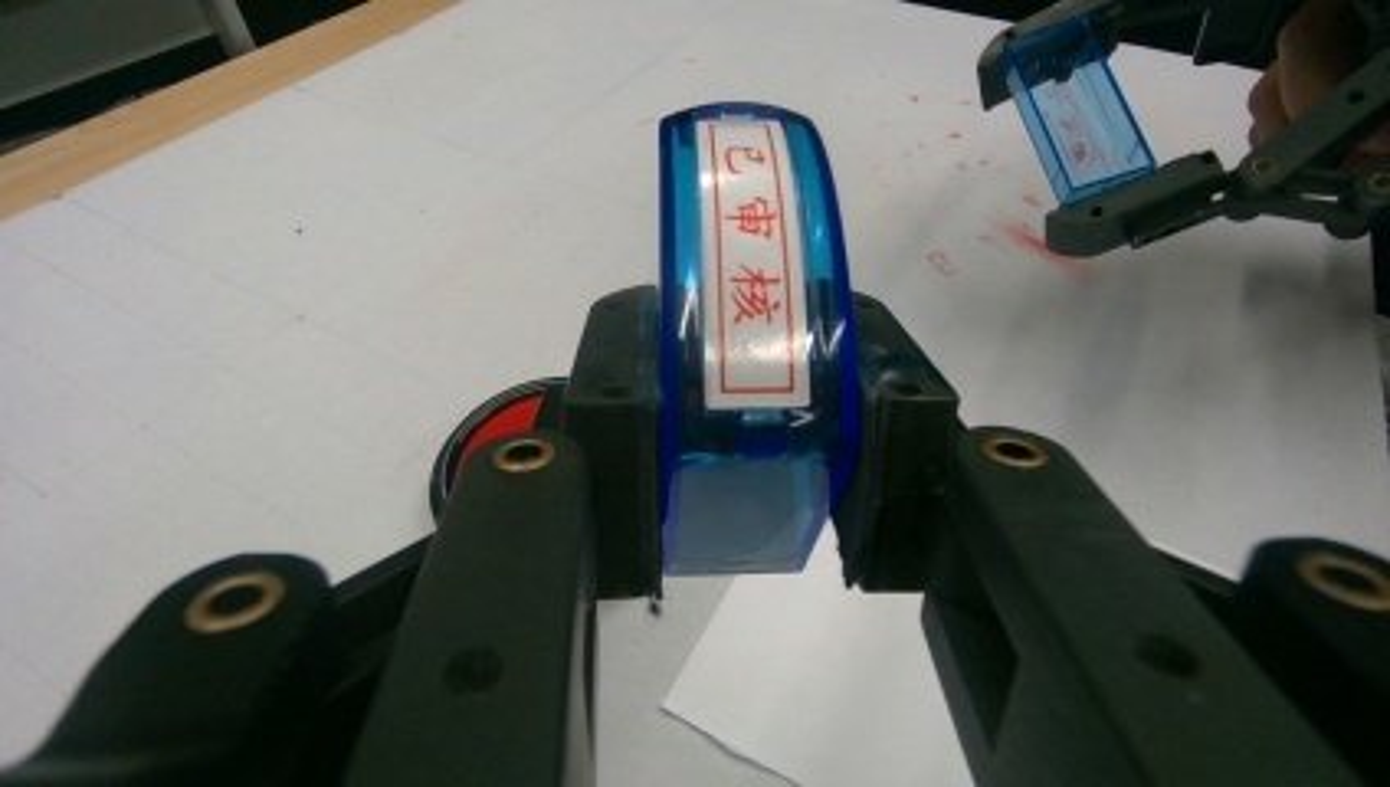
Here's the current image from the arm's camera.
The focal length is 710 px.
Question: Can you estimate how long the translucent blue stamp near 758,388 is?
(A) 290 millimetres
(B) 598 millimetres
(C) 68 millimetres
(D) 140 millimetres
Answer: C

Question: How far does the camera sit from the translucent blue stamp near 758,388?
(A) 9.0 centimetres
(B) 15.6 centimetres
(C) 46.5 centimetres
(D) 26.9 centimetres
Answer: A

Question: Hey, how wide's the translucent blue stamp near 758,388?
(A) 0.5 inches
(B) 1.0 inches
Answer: B

